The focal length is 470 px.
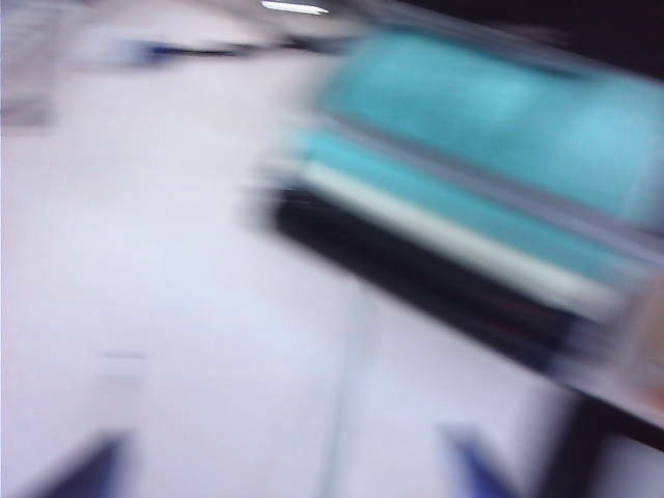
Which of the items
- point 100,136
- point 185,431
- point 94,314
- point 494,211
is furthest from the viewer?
point 100,136

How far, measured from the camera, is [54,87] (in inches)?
20.37

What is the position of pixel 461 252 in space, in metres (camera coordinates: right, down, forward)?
(0.090, 0.004, 0.343)

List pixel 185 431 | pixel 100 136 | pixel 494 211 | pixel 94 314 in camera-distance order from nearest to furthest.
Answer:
pixel 494 211 → pixel 185 431 → pixel 94 314 → pixel 100 136

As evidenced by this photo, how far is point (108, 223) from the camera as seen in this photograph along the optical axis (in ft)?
1.42

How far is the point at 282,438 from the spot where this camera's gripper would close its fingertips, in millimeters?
271

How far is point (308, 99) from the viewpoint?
0.36 meters

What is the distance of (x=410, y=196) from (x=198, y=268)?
0.20 m

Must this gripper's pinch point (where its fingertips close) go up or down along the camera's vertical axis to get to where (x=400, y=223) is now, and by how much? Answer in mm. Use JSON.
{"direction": "up", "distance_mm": 55}

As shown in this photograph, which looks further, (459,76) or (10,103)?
(10,103)

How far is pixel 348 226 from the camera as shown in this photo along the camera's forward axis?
37.3cm

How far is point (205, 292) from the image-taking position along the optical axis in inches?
15.72

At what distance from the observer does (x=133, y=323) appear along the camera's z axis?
0.39 metres

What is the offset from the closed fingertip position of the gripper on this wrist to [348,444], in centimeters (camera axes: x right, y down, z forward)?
(1.6, 10.6, 24.7)

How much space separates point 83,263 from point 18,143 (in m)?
0.17

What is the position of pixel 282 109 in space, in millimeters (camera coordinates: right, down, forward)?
(-58, -144, 493)

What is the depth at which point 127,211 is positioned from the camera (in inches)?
17.30

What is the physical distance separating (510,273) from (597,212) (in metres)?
0.07

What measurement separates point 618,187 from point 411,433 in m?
0.23

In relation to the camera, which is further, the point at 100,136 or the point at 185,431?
the point at 100,136

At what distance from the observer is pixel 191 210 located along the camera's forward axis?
439 millimetres

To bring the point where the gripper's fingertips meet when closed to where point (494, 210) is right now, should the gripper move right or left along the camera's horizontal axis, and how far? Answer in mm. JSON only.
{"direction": "right", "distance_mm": 114}

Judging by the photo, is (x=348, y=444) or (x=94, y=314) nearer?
(x=348, y=444)

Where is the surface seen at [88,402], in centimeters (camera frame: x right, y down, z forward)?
(-18.8, 11.7, 35.8)

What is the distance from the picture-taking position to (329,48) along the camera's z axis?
52.8 centimetres

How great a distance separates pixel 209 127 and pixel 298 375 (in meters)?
0.27

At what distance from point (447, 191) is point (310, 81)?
25.5 centimetres
